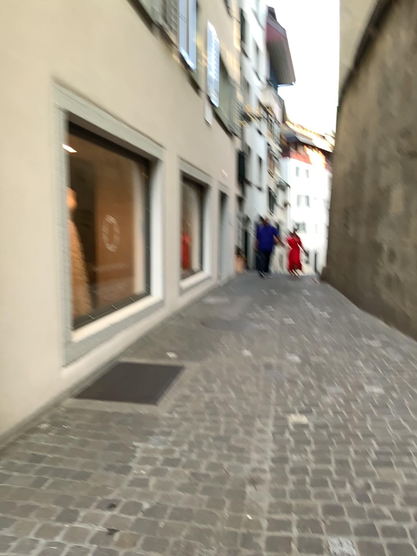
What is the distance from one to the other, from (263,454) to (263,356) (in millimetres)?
1782

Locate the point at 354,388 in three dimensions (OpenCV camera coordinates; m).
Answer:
(1.13, 0.90, 3.56)

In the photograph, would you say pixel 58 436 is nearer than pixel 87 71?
Yes

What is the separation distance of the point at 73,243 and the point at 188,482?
1.83 m

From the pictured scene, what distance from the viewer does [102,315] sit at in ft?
13.6

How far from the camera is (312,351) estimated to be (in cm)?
436

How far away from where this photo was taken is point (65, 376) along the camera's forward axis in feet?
10.7

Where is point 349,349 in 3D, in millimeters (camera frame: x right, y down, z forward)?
(1350, 739, 4402)

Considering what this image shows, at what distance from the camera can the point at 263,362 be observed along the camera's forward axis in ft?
13.6

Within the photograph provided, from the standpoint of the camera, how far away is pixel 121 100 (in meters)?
4.03

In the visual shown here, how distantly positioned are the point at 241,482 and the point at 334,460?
558mm

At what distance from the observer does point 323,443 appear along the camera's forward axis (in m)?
2.70

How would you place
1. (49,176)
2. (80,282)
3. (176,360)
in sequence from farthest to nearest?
(176,360), (80,282), (49,176)

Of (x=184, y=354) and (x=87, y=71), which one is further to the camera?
(x=184, y=354)

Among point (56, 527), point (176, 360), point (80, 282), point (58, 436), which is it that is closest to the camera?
point (56, 527)

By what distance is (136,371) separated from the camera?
3.94m

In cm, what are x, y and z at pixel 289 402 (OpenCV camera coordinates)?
(58, 93, 333)

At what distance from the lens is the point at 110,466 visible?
2410 millimetres

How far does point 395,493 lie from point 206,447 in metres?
1.01

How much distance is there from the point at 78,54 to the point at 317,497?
322cm

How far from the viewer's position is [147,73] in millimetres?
4836

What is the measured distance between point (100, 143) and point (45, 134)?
1.02 metres

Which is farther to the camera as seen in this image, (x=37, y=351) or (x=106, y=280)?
(x=106, y=280)
